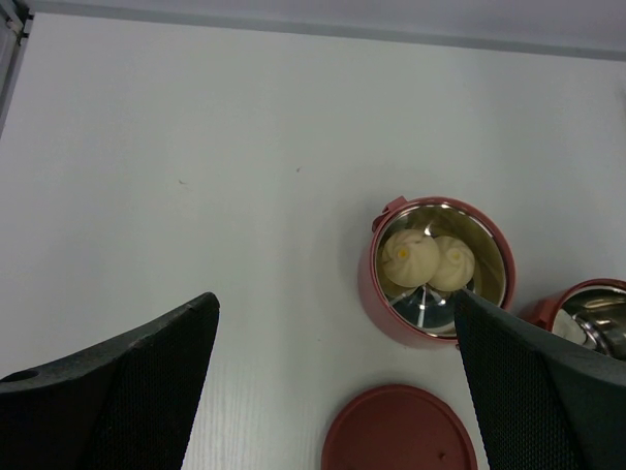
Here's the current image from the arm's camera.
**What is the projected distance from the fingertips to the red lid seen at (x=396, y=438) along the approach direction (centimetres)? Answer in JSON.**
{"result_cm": 2.4}

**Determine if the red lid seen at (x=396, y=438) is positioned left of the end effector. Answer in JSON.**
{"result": false}

